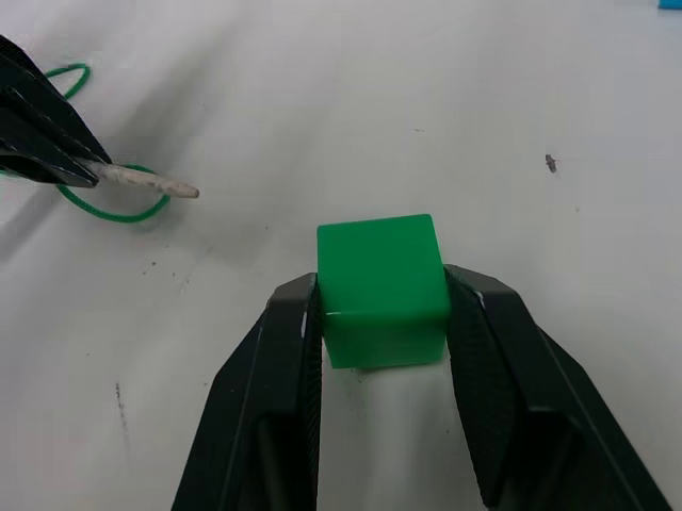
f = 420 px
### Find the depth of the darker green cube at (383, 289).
8.9 cm

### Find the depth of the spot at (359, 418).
10.5 cm

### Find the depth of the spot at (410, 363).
10.5 cm

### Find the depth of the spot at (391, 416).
10.3 cm

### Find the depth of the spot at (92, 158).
12.0 cm

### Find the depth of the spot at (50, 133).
11.6 cm

